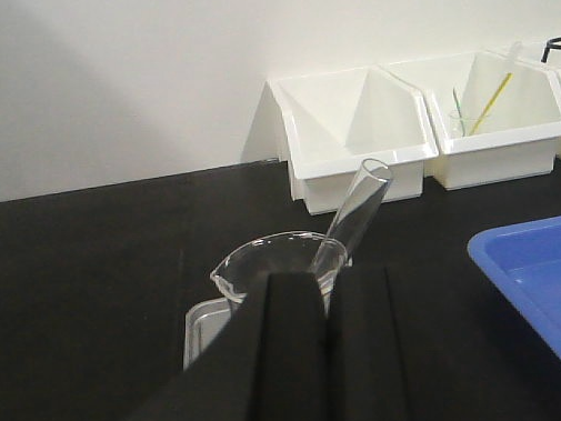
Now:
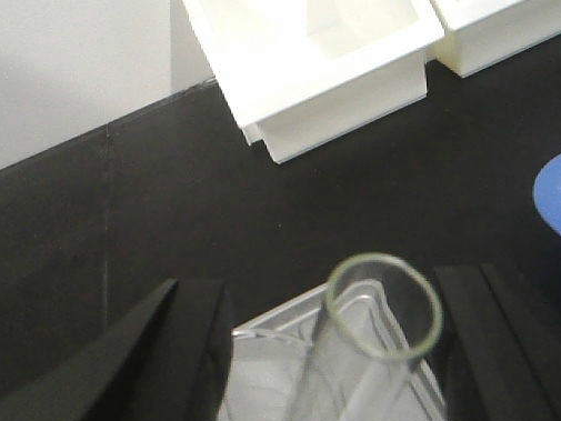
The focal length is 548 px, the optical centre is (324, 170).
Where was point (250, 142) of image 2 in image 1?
[294, 198]
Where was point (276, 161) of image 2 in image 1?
[310, 213]
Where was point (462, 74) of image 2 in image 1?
[447, 188]
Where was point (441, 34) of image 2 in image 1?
[436, 155]
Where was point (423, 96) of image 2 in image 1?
[418, 195]
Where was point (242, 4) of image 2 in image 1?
[307, 114]
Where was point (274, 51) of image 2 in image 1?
[321, 151]
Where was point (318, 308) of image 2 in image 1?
[324, 289]
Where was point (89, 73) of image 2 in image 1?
[189, 134]
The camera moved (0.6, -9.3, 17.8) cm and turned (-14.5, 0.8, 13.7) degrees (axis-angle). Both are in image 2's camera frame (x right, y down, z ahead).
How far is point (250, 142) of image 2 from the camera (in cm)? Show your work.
Same point in image 1: (294, 198)
Lens distortion: small
Corrected for the turn = (294, 198) rotated by (14.5, -0.8, -13.7) degrees = (277, 67)
Shift in y = 67 - 142 = -75 px
Pixels from centre = 67 - 170 = -103 px
Depth = (focal length * move down - pixels from centre * move ahead) / shift = (548 * (-9.3) - (-103) * 17.8) / (-75) = (-5096.4 - (-1833.4)) / (-75) = -3263 / (-75) = 43.5 cm
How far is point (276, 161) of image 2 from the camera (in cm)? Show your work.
Same point in image 1: (310, 213)
Lens distortion: small
Corrected for the turn = (310, 213) rotated by (14.5, -0.8, -13.7) degrees = (296, 78)
Shift in y = 78 - 161 = -83 px
Pixels from centre = 78 - 170 = -92 px
Depth = (focal length * move down - pixels from centre * move ahead) / shift = (548 * (-9.3) - (-92) * 17.8) / (-83) = (-5096.4 - (-1637.6)) / (-83) = -3458.8 / (-83) = 41.7 cm
